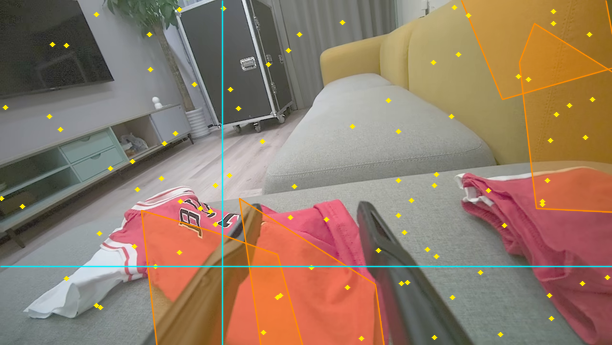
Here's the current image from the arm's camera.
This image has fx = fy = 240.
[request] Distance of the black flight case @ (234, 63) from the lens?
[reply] 238.2 cm
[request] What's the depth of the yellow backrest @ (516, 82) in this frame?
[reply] 44.7 cm
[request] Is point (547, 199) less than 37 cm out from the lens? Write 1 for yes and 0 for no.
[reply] 1
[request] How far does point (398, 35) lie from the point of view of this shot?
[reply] 149.7 cm
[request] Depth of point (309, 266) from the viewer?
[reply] 20.9 cm
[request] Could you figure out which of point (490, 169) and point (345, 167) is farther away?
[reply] point (345, 167)
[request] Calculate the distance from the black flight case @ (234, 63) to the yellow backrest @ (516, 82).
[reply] 250.2 cm
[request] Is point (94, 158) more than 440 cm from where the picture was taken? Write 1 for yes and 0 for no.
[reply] 0
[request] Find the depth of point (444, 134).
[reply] 55.0 cm
